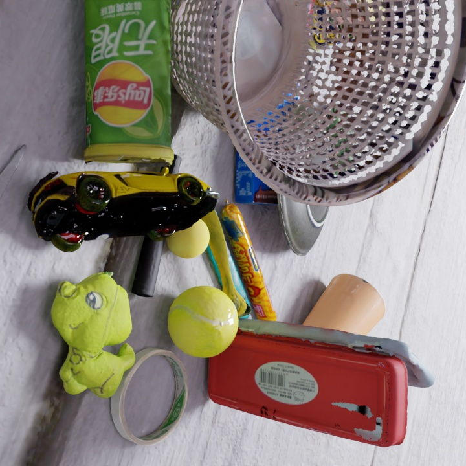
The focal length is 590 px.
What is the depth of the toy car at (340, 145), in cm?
75.7
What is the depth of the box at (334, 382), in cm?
56.6
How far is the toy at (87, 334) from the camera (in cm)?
47.8
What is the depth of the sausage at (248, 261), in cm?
63.3
